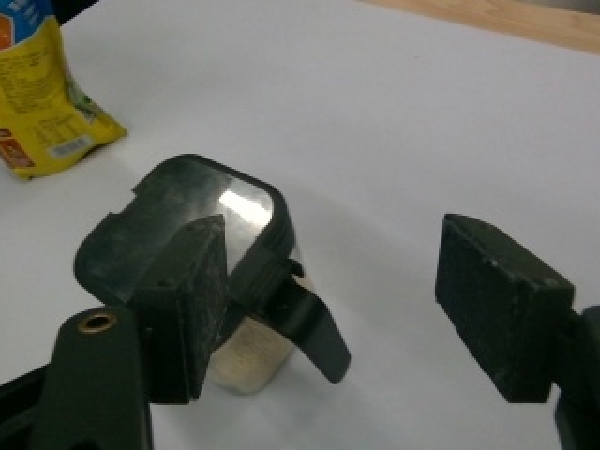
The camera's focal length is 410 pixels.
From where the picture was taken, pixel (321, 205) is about 26.7 cm away.
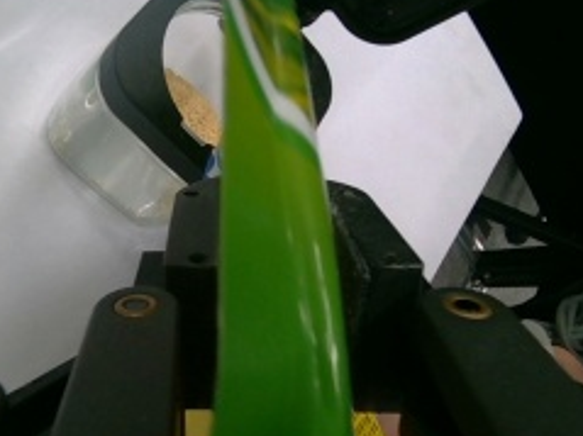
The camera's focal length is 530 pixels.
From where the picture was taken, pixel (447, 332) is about 7.4 cm away.
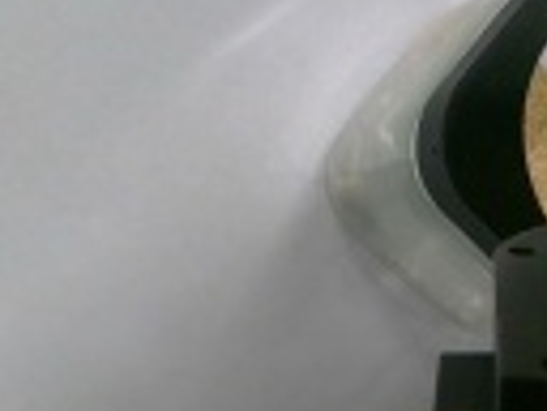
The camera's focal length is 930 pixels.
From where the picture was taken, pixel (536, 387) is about 8.6 cm away.
